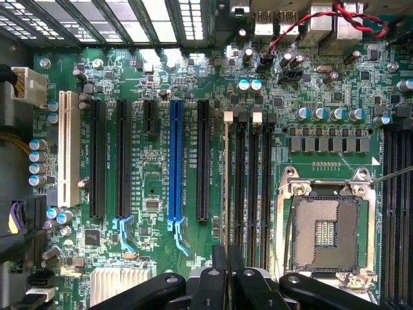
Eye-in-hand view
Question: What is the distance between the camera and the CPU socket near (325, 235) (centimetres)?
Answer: 19.5 cm

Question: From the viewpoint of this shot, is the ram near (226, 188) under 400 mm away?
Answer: yes

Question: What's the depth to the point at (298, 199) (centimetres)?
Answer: 19.5 cm

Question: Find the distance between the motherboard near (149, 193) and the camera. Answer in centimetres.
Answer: 20.0 cm

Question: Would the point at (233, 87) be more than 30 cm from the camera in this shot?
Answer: no

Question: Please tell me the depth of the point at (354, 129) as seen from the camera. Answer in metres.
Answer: 0.195 m

